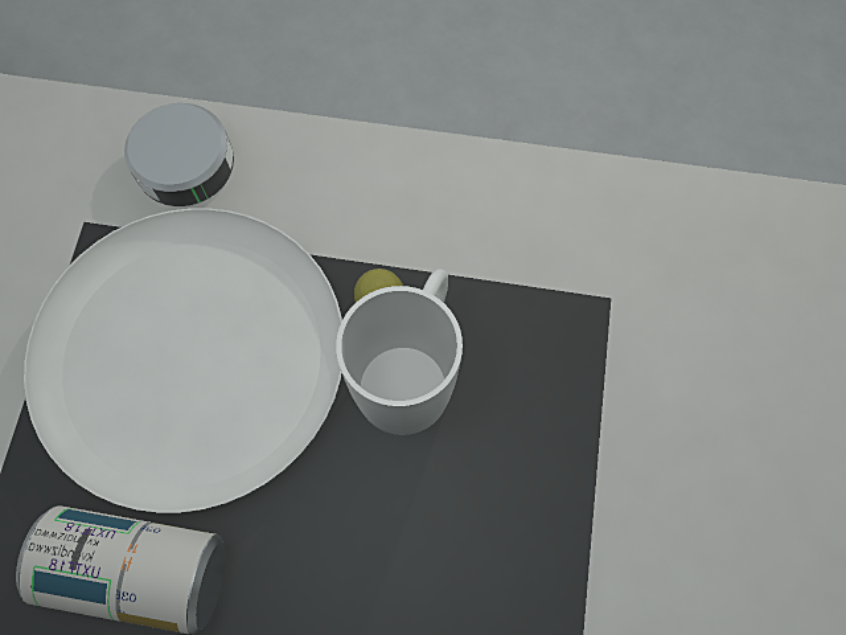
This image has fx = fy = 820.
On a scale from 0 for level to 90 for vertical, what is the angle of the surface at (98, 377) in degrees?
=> 0°
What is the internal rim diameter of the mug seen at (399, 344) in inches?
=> 3 inches
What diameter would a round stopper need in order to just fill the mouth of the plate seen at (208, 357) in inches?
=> 9 inches
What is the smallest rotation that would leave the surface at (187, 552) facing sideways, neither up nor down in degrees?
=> 58°
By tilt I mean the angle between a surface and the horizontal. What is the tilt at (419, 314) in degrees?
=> 89°
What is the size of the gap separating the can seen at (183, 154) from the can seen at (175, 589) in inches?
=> 10 inches
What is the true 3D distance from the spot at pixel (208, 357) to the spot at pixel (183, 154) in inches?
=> 7 inches
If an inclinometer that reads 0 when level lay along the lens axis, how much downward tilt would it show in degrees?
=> 70°
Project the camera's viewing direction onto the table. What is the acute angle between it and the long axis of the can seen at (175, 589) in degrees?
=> 80°
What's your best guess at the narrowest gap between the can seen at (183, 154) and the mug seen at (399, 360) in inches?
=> 8 inches
